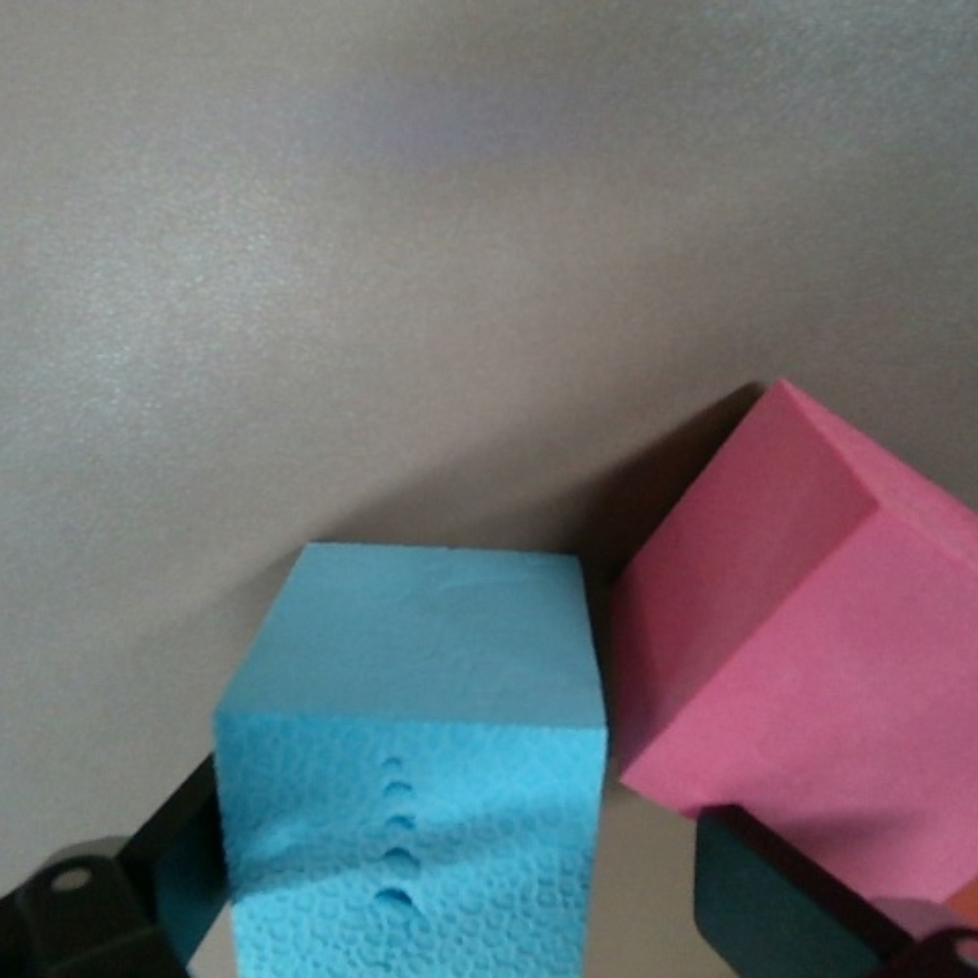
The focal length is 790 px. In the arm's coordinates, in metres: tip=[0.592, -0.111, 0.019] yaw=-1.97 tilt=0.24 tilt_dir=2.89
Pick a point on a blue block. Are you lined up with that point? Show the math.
Blue block: at (416, 756)
Spot straight below the gripper: (488, 796)
Error right in the picture ~ -0.009 m
Error up in the picture ~ 0.036 m
Picture right, in the arm's axes = (cos(yaw), sin(yaw)) = (cos(-1.97), sin(-1.97)) = (-0.389, -0.921)
Picture up, in the arm's axes = (-sin(yaw), cos(yaw)) = (0.921, -0.389)
Move = error right * picture right + error up * picture up = -0.009 * (-0.389, -0.921) + 0.036 * (0.921, -0.389) = (0.037, -0.006) m
Goal = tip + move = (0.592, -0.111) + (0.037, -0.006) = (0.629, -0.117) m
Length of the move = sqrt(0.037**2 + (-0.006)**2) = 0.037 m
Lined up (within 0.02 m)? 0.037 >= 0.02, so no
